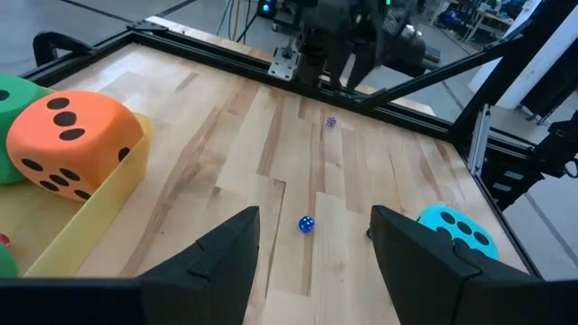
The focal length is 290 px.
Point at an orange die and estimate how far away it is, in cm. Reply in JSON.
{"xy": [75, 132], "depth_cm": 24.5}
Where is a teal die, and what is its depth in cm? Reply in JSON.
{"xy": [440, 218], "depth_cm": 31.1}
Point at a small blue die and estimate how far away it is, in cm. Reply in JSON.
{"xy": [305, 222], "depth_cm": 34.7}
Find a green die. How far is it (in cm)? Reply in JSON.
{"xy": [21, 91], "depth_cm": 27.2}
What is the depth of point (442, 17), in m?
5.058
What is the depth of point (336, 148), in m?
0.506
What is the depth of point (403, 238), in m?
0.082
